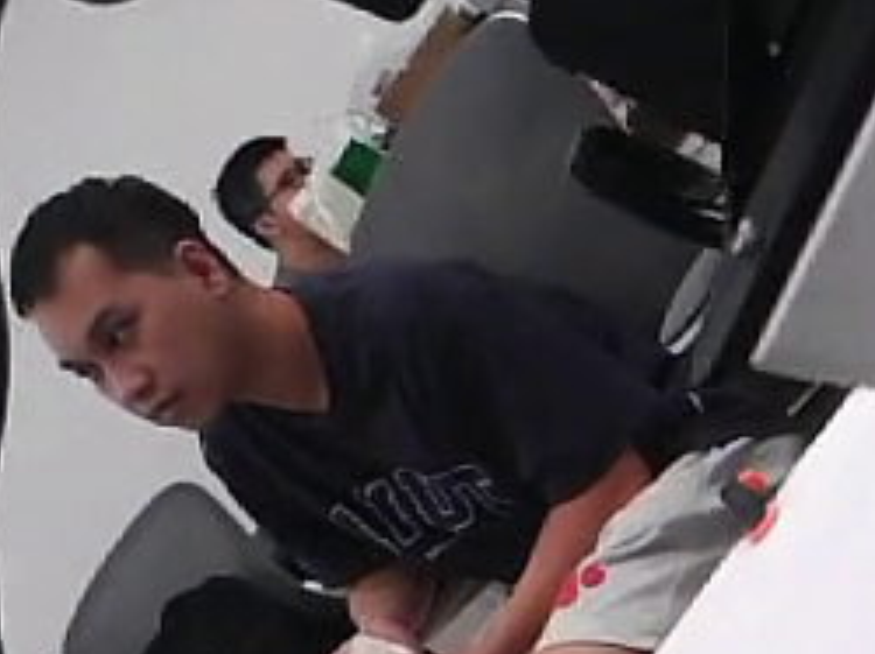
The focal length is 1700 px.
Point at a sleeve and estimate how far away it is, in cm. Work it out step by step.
Position in the image: (519, 368)
Opposite edges: (415, 288), (626, 449)
Size in pixels = √((626 - 415)² + (449 - 288)²) = 265 px
Physical size ≈ 28.9 cm
Distance = focal length × physical size / size in pixels = 1700 × 28.9 / 265 = 185.4 cm
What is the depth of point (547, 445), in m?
1.845
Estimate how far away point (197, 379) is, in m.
1.799
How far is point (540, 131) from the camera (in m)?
1.904
